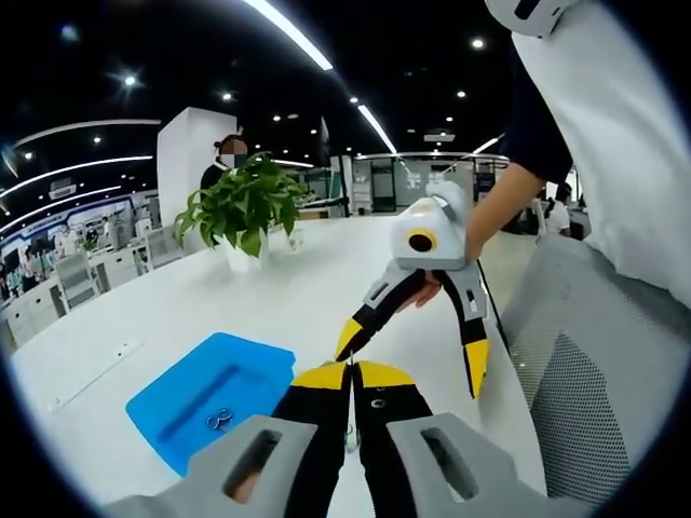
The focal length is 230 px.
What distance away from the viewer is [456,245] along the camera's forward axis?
19.8 cm

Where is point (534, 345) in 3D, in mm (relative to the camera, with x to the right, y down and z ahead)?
(240, 112, 208)

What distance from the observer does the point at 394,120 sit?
13.799 feet

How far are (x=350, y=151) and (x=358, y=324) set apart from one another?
581.9cm

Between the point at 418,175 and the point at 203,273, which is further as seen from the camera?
the point at 418,175

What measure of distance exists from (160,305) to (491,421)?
2.199ft

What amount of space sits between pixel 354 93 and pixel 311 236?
3.381 metres

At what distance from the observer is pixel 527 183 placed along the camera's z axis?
0.755 ft

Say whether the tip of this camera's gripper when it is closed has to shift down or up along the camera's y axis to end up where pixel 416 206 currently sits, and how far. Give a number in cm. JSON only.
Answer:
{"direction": "up", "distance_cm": 11.0}

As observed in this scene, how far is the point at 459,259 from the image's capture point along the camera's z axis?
20.2cm

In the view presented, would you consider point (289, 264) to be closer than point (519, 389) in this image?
No

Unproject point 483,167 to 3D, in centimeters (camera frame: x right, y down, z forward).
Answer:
(343.6, -238.2, 482.1)

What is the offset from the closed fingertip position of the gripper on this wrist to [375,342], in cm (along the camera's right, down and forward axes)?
(3.1, 5.5, 18.3)

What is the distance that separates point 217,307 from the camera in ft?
1.388

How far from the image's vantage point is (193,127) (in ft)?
7.453

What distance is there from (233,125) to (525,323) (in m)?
4.199

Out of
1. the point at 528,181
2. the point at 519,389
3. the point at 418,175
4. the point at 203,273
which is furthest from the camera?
the point at 418,175

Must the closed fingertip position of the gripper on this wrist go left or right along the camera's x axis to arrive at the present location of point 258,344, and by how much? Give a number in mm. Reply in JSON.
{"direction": "left", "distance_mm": 104}

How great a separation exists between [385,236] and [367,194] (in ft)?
15.942

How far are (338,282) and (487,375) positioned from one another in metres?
0.378

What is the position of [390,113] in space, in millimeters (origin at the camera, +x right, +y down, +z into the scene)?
(822, -2988, 3925)

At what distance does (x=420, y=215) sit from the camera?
0.199 metres

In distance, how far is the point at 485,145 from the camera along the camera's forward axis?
4.629 metres

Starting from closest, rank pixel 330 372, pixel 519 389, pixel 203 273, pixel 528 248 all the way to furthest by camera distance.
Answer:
pixel 330 372 → pixel 519 389 → pixel 203 273 → pixel 528 248

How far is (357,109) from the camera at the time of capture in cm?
365.5

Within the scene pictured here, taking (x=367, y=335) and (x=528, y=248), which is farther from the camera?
(x=528, y=248)

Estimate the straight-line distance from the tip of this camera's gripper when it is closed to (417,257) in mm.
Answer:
136
